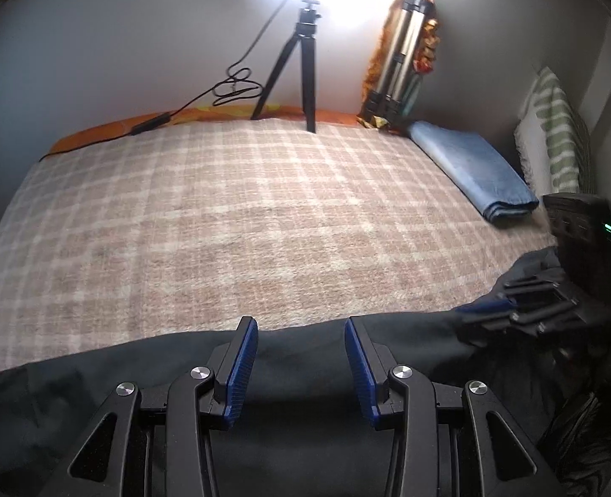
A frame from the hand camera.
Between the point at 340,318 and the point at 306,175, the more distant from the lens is the point at 306,175.
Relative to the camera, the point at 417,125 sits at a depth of 43.6 cm.
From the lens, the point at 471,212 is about 33.5 cm away.
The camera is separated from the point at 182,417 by 5.4 cm.
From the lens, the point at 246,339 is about 10.1 cm away.
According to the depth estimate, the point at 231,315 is 17.4 cm from the camera.
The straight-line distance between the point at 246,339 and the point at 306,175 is 22.9 cm.
